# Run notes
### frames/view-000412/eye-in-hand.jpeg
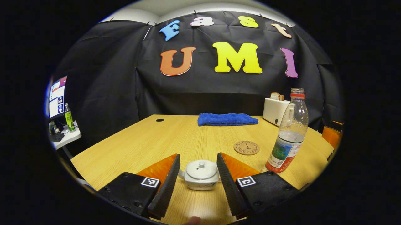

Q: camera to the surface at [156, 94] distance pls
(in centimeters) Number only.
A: 73.3
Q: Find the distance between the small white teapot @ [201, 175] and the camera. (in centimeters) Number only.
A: 10.5
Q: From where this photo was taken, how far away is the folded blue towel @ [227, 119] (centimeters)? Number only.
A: 51.1
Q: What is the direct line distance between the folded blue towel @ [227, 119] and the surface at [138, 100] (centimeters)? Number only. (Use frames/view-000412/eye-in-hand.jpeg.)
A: 74.9
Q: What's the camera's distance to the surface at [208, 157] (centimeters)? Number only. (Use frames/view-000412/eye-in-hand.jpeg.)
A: 24.6
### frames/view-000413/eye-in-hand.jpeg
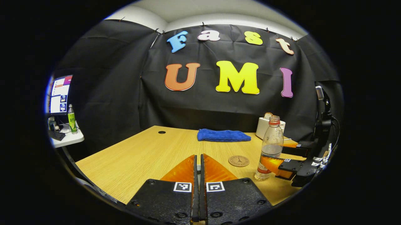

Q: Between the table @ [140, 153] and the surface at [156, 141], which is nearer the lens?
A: table @ [140, 153]
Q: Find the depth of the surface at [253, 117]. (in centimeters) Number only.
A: 67.5
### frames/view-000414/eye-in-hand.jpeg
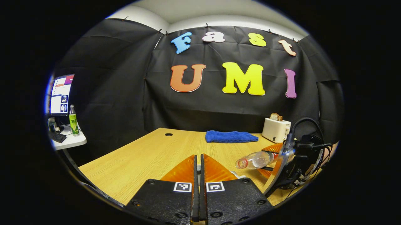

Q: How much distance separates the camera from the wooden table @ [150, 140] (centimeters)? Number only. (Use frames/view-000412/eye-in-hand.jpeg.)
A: 32.7
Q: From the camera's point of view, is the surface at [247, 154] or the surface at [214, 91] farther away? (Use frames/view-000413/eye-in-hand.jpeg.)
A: surface at [214, 91]
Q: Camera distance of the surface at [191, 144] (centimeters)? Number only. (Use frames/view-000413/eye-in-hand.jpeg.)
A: 48.6
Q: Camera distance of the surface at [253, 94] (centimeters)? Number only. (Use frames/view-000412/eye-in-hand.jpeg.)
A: 58.9
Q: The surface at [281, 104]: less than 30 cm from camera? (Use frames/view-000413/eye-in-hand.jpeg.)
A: no
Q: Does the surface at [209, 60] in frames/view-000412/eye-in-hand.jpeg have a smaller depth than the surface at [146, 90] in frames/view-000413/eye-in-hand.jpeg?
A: yes
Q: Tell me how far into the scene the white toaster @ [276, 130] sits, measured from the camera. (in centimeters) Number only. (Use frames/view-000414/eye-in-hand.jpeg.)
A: 47.4
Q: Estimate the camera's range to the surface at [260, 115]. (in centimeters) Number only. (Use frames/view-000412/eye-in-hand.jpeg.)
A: 63.2
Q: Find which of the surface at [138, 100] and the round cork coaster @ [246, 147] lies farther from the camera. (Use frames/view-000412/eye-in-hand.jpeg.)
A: surface at [138, 100]
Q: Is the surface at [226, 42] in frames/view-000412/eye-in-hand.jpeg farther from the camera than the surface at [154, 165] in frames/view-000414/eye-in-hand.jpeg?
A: yes
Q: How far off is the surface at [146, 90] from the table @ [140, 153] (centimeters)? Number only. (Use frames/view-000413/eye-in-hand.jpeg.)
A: 69.4
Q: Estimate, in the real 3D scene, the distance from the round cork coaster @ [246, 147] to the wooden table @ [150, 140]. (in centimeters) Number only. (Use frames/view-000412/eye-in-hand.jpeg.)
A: 33.9
